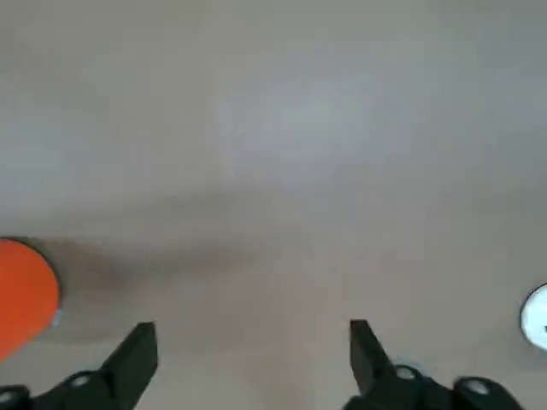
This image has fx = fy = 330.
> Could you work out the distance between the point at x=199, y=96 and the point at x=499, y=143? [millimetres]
528
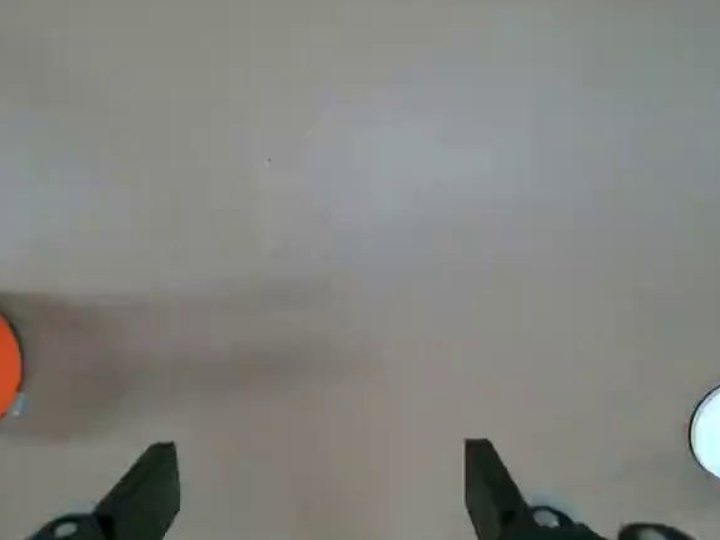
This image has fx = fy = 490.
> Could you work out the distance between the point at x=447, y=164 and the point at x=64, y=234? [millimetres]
470
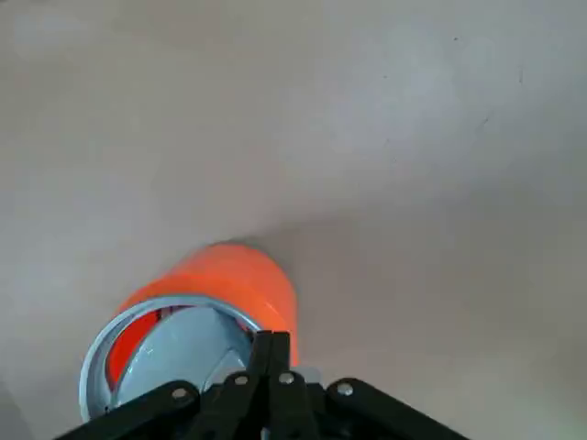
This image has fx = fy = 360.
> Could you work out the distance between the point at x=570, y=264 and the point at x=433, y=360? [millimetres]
226
